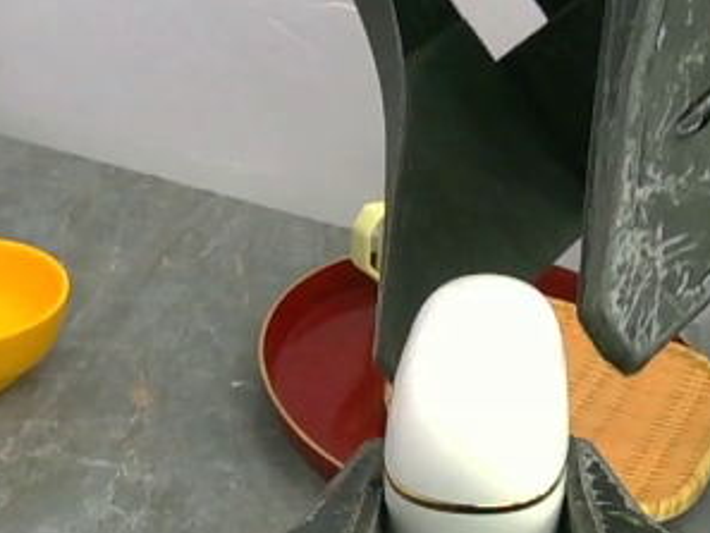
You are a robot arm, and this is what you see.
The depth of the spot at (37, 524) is 18.9 inches.
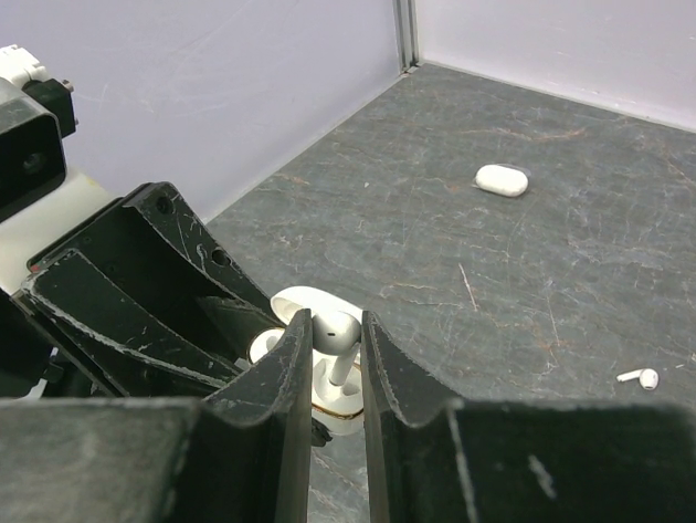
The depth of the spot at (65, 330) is 6.3 inches.
